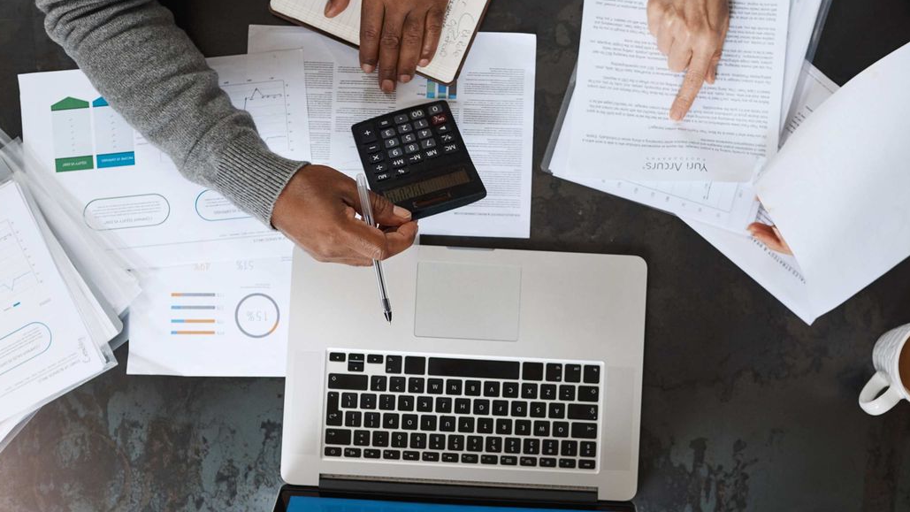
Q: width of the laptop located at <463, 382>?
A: 13.6 inches
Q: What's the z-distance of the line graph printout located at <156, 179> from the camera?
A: 34.3 inches
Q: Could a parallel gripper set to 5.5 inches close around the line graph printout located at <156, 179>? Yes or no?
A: No
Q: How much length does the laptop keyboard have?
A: 10.5 inches
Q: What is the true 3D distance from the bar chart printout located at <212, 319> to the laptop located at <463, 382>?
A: 10.2 inches
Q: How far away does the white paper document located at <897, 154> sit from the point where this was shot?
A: 31.0 inches
